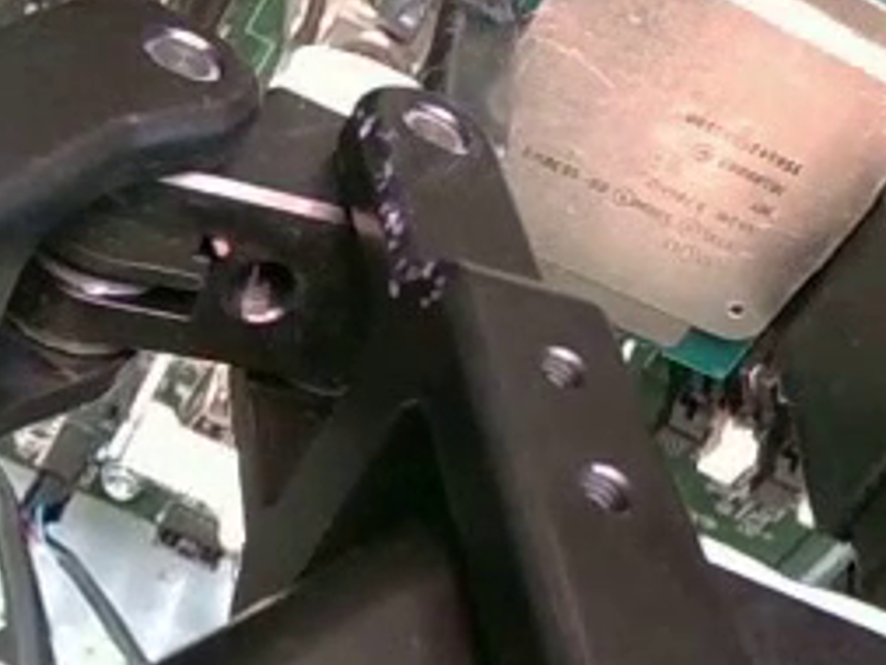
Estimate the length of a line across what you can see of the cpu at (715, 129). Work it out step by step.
Real span ≈ 4.4 cm
Edges: (526, 18), (864, 217)
Span in the image = √((864 − 526)² + (217 − 18)²) = 392 px
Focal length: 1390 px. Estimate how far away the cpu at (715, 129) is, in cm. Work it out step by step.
Depth = focal length × real span ÷ span in the image = 1390 × 4.4 ÷ 392 = 15.6 cm
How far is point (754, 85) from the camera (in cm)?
14.5
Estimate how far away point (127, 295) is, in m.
0.11
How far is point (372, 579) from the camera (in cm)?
7.7
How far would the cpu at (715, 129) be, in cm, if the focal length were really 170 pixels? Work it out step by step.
Depth = focal length × real span ÷ span in the image = 170 × 4.4 ÷ 392 = 1.9 cm
